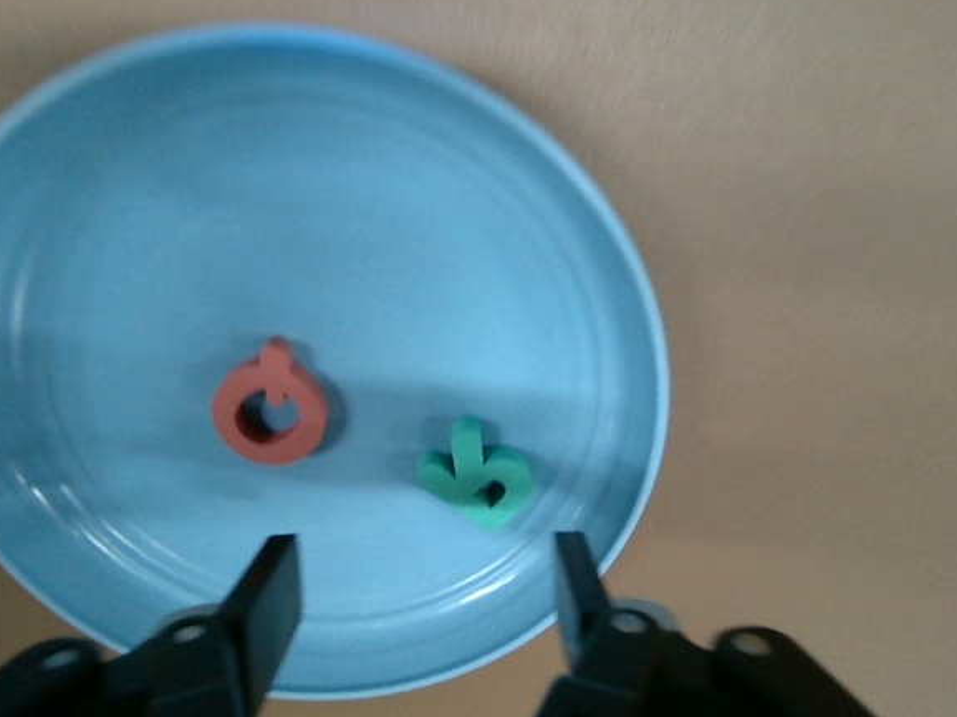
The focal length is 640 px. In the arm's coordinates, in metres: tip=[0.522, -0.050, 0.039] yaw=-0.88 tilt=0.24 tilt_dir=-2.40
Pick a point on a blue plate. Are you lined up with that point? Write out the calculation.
Blue plate: at (86, 139)
Going straight down, the gripper lands at: (430, 485)
Error right in the picture ≈ -0.079 m
Error up in the picture ≈ 0.103 m
Picture right, in the arm's axes = (cos(yaw), sin(yaw)) = (cos(-0.88), sin(-0.88)) = (0.637, -0.771)
Picture up, in the arm's axes = (-sin(yaw), cos(yaw)) = (0.771, 0.637)
Move = error right × picture right + error up × picture up = -0.079 × (0.637, -0.771) + 0.103 × (0.771, 0.637) = (0.029, 0.127) m
Goal = tip + move = (0.522, -0.050) + (0.029, 0.127) = (0.551, 0.077) m
Distance to move = √(0.029² + 0.127²) = 0.130 m
Lined up (within 0.02 m)? 0.130 ≥ 0.02, so no
